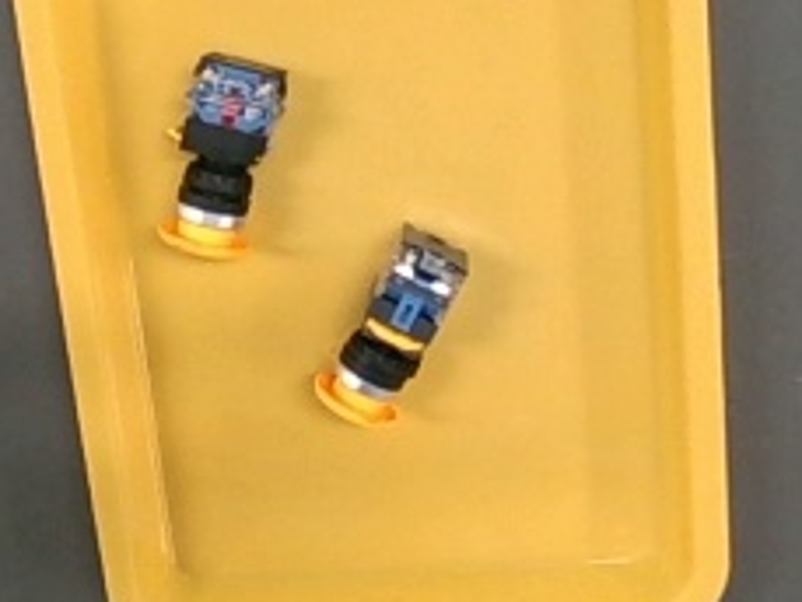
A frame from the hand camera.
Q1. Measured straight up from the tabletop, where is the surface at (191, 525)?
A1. 0 in

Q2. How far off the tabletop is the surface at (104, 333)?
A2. 1 in

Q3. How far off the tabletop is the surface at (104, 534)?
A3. 1 in

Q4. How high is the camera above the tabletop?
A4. 22 in

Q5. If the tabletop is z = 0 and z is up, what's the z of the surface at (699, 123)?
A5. 1 in

